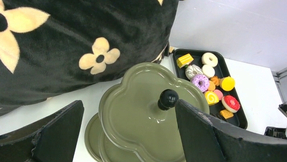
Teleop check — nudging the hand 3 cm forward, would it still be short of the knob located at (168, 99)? Yes.
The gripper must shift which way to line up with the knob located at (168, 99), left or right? Right.
